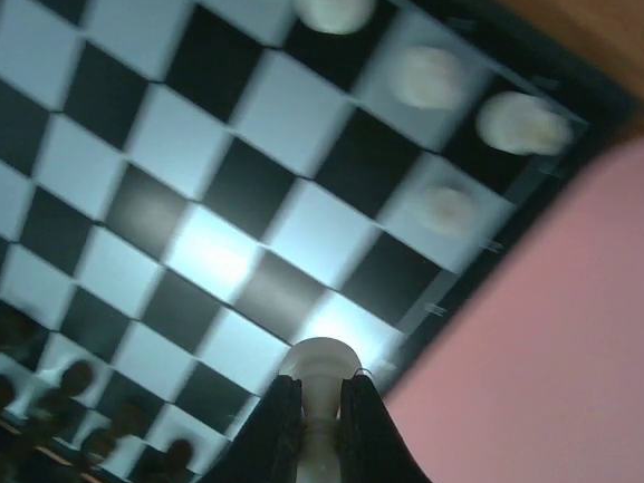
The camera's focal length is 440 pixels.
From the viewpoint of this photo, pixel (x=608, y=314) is 0.168m away.
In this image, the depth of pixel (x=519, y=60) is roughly 0.134m.
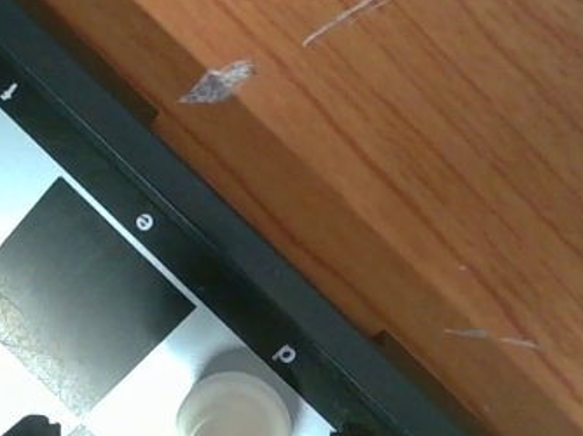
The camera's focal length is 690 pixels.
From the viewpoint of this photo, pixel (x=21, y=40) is 0.105m away.
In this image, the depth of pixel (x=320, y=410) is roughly 0.114m.
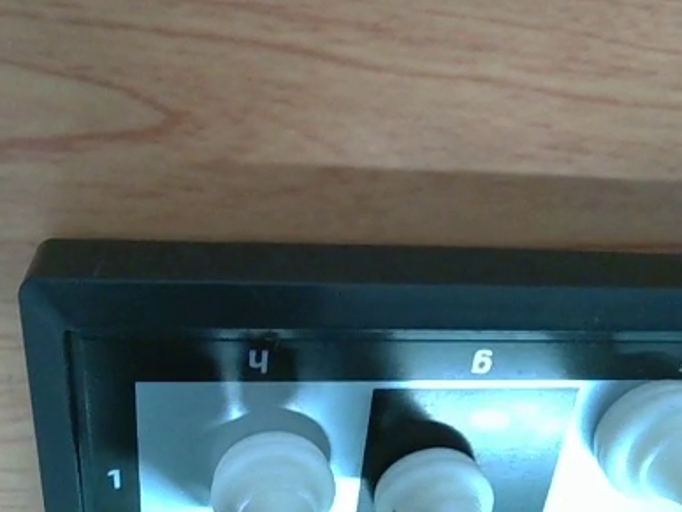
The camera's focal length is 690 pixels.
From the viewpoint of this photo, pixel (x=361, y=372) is 0.095m away.
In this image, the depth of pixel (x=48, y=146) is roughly 0.092m.
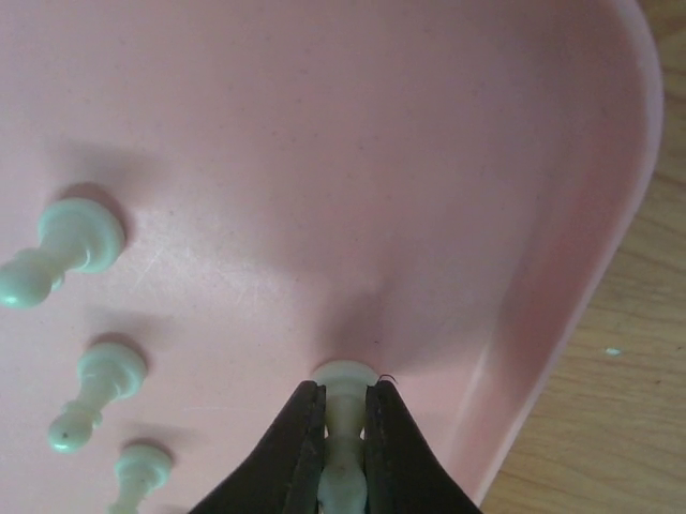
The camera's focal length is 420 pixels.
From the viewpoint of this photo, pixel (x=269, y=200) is 0.082m away.
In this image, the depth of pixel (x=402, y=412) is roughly 0.073m.
